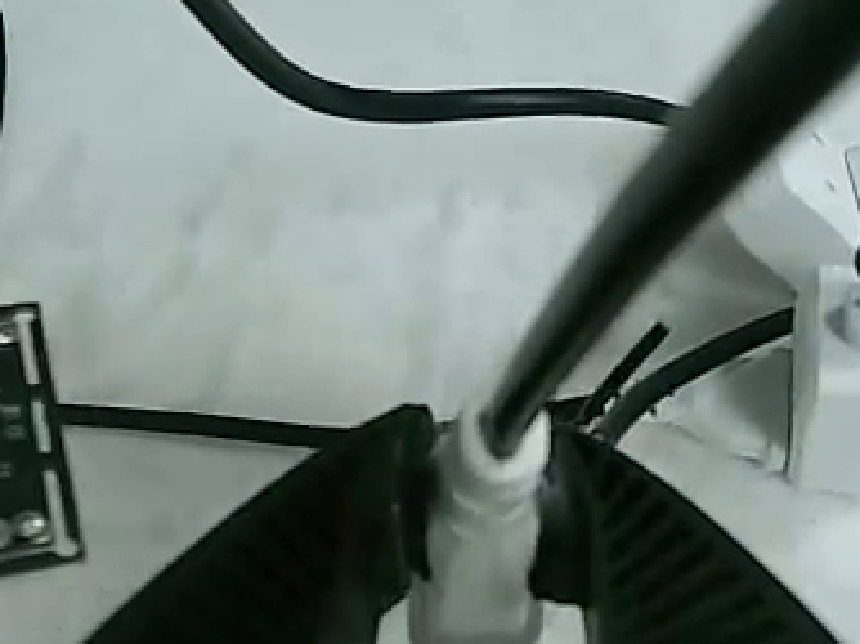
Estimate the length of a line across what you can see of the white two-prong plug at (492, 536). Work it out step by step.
Real size ≈ 1.2 cm
Edge pixels: (426, 533), (536, 538)
Apparent size = √((536 − 426)² + (538 − 533)²) = 110 px
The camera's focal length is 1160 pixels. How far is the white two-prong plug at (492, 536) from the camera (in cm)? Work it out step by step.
Distance from the camera = focal length × real size ÷ apparent size = 1160 × 1.2 ÷ 110 = 12.7 cm
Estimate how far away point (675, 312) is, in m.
0.267
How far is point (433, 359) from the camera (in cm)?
26.9
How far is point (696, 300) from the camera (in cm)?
26.8
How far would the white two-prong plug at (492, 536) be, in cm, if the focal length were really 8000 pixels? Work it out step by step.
Distance from the camera = focal length × real size ÷ apparent size = 8000 × 1.2 ÷ 110 = 87.3 cm
